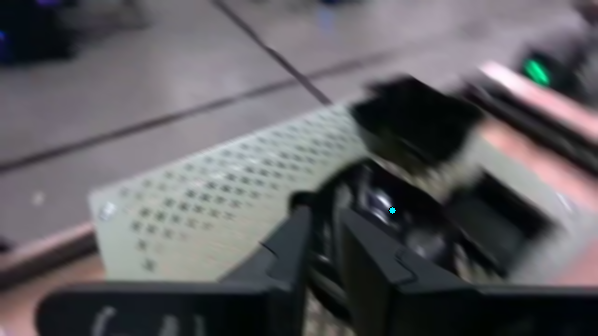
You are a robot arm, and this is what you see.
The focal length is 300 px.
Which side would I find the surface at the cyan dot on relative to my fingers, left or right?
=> right
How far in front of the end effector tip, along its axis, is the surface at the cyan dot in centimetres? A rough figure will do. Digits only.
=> 7
